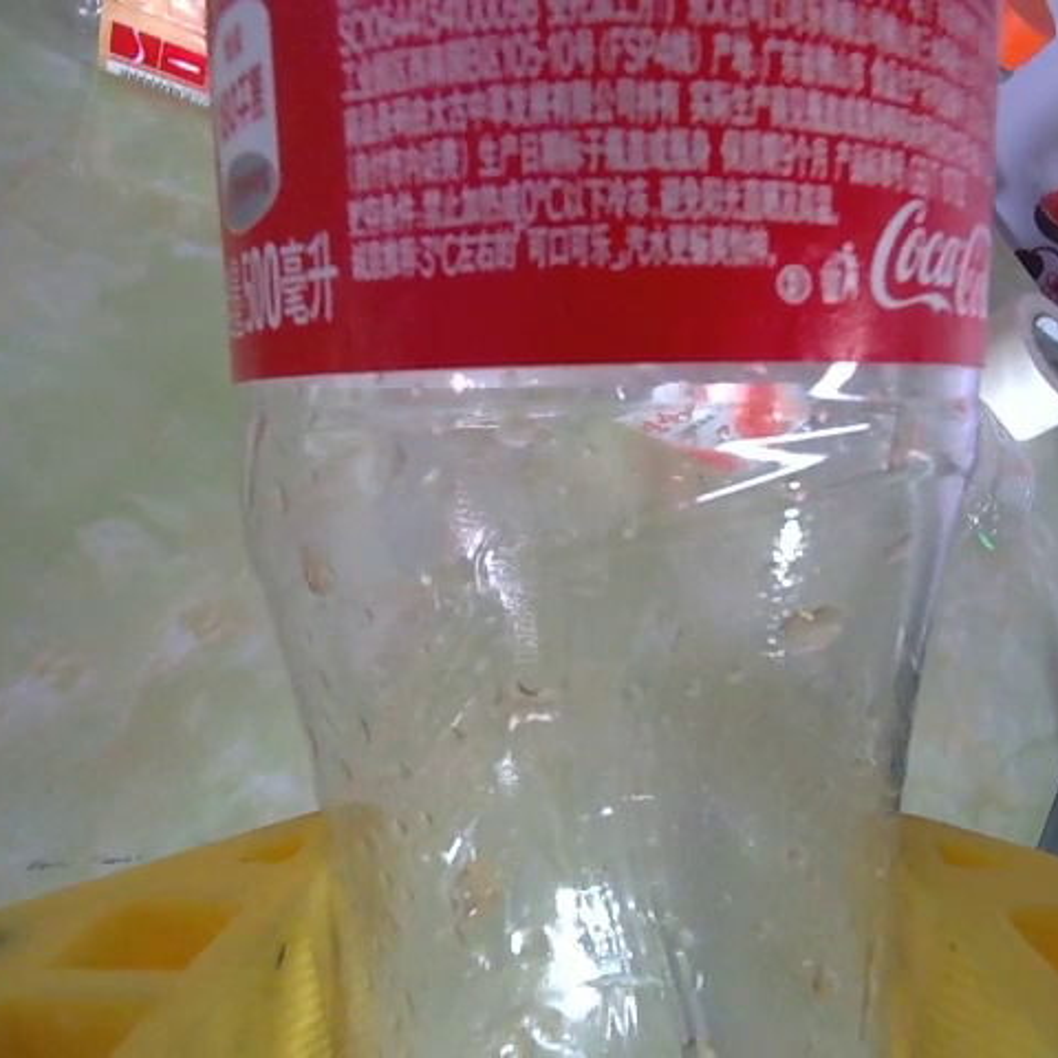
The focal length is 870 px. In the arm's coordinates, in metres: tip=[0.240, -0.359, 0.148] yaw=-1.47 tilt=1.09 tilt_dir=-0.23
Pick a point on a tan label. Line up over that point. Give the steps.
Tan label: at (150, 38)
Spot straight below the gripper: (618, 799)
Offset right in the picture ~ -0.084 m
Offset up in the picture ~ 0.196 m
Picture right, in the arm's axes = (cos(yaw), sin(yaw)) = (cos(-1.47), sin(-1.47)) = (0.101, -0.995)
Picture up, in the arm's axes = (-sin(yaw), cos(yaw)) = (0.995, 0.101)
Move = offset right * picture right + offset up * picture up = -0.084 * (0.101, -0.995) + 0.196 * (0.995, 0.101) = (0.187, 0.103) m
New position = tip + move = (0.240, -0.359) + (0.187, 0.103) = (0.427, -0.256) m
Distance to move = sqrt(0.187**2 + 0.103**2) = 0.213 m
Lined up before the move (within 0.02 m)? 0.213 >= 0.02, so no
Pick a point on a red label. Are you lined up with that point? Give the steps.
Red label: at (468, 181)
Spot straight below the gripper: (618, 799)
Offset right in the picture ~ -0.039 m
Offset up in the picture ~ 0.030 m
Picture right, in the arm's axes = (cos(yaw), sin(yaw)) = (cos(-1.47), sin(-1.47)) = (0.101, -0.995)
Picture up, in the arm's axes = (-sin(yaw), cos(yaw)) = (0.995, 0.101)
Move = offset right * picture right + offset up * picture up = -0.039 * (0.101, -0.995) + 0.030 * (0.995, 0.101) = (0.026, 0.042) m
New position = tip + move = (0.240, -0.359) + (0.026, 0.042) = (0.266, -0.317) m
Distance to move = sqrt(0.026**2 + 0.042**2) = 0.049 m
Lined up (within 0.02 m)? 0.049 >= 0.02, so no
